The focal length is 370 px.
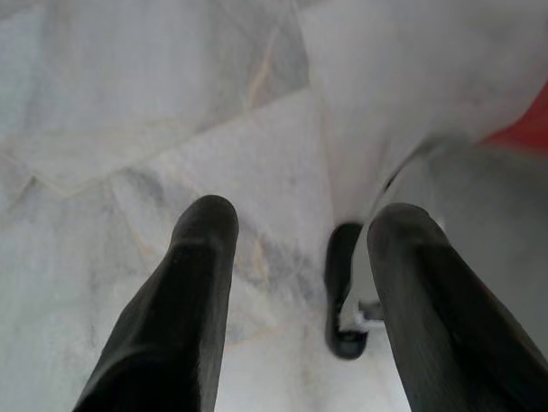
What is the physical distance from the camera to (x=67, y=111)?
0.637 m

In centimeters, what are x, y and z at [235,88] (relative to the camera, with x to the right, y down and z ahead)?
(-6.5, -19.7, 62.0)

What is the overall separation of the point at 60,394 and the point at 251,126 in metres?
0.535

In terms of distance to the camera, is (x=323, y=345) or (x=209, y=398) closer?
(x=209, y=398)

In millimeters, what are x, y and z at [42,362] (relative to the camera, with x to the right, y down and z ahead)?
(-378, 256, 602)

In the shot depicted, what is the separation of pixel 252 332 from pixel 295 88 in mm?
403

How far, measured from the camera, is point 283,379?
57.1cm

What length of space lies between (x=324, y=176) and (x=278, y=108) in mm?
136

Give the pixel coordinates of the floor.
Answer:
[95,127]

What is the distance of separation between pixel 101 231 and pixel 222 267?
0.604m

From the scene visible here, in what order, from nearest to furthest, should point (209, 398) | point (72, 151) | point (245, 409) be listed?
point (209, 398)
point (245, 409)
point (72, 151)

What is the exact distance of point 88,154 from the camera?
2.059 feet

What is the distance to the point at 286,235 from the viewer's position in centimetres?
59.3

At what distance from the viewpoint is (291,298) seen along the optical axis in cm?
58.4

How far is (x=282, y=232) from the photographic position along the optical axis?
0.594 m

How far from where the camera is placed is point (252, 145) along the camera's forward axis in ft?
1.997

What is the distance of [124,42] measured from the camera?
2.102 feet

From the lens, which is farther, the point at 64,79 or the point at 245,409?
the point at 64,79
